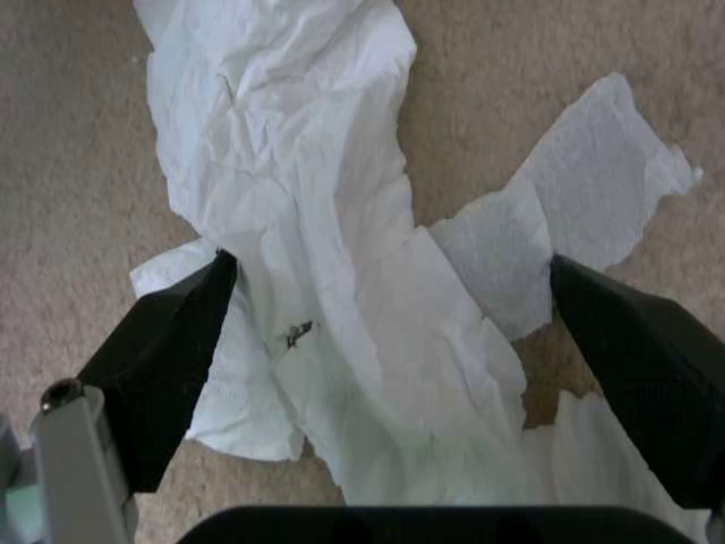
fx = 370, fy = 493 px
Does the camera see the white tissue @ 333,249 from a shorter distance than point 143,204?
yes
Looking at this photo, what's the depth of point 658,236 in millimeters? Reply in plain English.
That's 125 millimeters.
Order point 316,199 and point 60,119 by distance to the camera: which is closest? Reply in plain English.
Pretty sure it's point 316,199.
